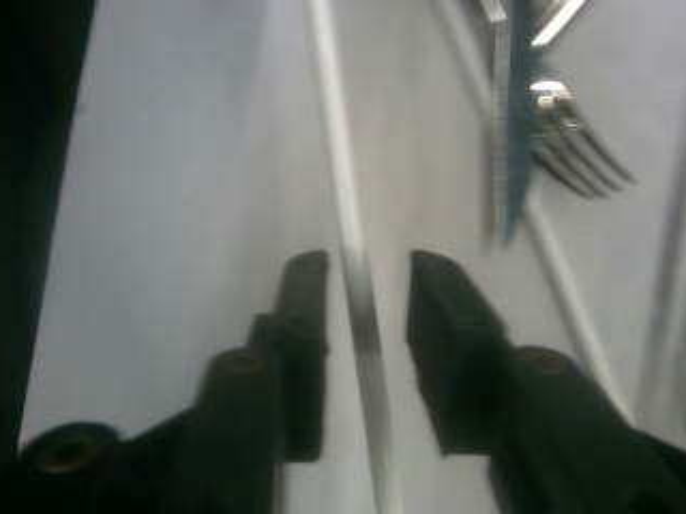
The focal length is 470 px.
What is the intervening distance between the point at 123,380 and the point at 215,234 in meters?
0.060

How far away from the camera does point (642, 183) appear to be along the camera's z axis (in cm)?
17.9

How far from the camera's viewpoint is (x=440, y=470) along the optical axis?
0.173 meters

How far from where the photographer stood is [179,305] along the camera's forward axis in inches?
6.36

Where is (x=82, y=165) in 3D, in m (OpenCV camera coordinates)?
(-0.090, -0.031, 0.157)

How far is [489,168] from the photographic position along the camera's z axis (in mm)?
173

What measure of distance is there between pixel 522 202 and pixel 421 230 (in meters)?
0.037

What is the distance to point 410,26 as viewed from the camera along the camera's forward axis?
16.8 cm

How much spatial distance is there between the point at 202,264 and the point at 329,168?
0.056 meters

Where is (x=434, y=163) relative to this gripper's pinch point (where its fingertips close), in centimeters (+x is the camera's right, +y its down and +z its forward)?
(2.8, -4.0, 5.8)

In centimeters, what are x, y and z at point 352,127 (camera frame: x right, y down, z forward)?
(0.3, -4.6, 16.7)

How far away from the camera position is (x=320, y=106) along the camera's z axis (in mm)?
165

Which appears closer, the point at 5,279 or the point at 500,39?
the point at 500,39

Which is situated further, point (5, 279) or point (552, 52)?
point (5, 279)

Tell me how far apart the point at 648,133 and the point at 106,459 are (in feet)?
0.664

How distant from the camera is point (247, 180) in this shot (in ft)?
0.535

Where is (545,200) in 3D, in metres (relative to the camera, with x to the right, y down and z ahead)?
(0.075, -0.021, 0.175)

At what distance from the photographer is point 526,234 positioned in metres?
0.174

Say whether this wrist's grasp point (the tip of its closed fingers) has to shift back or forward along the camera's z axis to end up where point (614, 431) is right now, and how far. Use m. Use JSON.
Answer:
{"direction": "back", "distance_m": 0.055}

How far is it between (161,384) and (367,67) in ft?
0.440

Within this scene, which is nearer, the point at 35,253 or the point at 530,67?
the point at 530,67

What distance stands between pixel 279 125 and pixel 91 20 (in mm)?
74

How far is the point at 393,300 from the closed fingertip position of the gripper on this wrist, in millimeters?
59

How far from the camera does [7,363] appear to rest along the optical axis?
0.211m

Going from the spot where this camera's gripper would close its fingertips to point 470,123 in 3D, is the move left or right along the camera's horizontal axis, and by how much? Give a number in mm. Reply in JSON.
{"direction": "right", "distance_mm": 41}
